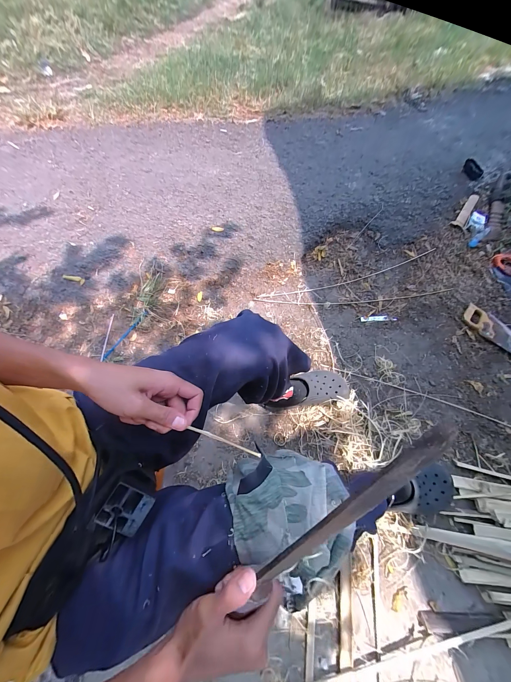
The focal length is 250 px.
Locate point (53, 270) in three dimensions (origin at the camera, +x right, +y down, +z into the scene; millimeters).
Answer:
(-837, -292, 1049)

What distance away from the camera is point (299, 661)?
1.895 feet

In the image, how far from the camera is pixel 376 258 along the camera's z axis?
121.6 centimetres

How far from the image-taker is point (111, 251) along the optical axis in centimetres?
109.4

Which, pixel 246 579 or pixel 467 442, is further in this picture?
pixel 467 442

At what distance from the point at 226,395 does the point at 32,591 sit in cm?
33.6

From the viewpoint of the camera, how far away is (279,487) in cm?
33.5

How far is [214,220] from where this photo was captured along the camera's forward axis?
3.887ft

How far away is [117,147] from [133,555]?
195.7 cm

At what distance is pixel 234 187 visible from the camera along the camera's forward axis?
1.316m

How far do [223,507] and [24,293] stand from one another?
3.862 feet

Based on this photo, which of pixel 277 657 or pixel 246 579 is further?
pixel 277 657

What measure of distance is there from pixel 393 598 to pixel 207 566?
663 millimetres

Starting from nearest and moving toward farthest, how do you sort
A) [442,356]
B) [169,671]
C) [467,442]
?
[169,671]
[467,442]
[442,356]

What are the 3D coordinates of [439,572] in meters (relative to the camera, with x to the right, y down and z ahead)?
(0.504, 0.633, 0.692)

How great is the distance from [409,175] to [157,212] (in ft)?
4.515

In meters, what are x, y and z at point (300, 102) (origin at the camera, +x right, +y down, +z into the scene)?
(0.314, -1.673, 1.771)

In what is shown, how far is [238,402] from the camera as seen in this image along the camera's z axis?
2.825 ft

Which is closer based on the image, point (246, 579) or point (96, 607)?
point (246, 579)

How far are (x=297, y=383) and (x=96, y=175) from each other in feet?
5.019

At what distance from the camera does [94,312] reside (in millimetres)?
1011

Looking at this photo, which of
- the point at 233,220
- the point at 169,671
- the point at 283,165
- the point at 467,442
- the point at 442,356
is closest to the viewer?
the point at 169,671

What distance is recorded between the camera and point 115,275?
106.0 centimetres
